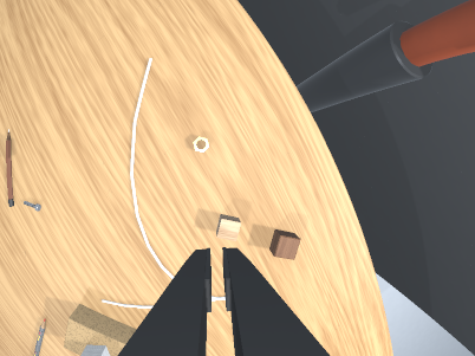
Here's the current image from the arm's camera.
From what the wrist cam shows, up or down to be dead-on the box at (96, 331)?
Down, as the camera sees it.
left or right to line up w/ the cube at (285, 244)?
Right for the cube at (285, 244).
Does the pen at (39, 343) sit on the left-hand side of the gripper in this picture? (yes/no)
yes
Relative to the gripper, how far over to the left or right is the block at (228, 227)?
1.6 cm right or so.
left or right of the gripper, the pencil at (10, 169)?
Should be left.
